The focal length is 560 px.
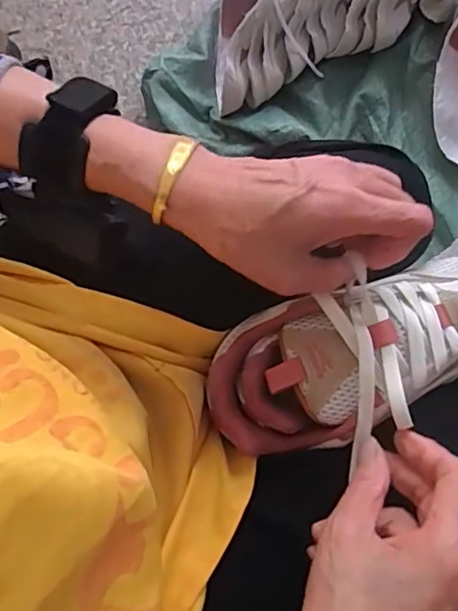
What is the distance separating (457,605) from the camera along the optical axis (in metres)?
0.261

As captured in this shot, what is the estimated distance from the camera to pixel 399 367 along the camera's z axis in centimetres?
34.3

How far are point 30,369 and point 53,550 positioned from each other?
0.100m

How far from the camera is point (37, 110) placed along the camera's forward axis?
28.9 centimetres

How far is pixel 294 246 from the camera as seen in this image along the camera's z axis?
0.294m

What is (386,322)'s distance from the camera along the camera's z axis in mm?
343

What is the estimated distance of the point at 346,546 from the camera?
281mm

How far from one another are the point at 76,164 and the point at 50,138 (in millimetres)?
18

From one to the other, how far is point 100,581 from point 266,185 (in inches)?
7.70

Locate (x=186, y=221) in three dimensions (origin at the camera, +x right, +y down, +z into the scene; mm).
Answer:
(-22, -45, 292)

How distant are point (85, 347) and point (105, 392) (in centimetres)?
2.9

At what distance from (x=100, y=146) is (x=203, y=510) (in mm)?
221

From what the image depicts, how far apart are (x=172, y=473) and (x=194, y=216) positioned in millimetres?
163

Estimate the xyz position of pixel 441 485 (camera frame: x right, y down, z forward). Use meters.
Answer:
(0.113, 0.093, 0.295)

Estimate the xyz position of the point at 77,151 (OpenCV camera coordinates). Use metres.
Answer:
(-0.077, -0.081, 0.290)

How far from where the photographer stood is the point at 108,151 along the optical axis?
0.285 metres

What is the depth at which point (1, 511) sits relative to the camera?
7.03 inches

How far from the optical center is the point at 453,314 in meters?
0.351
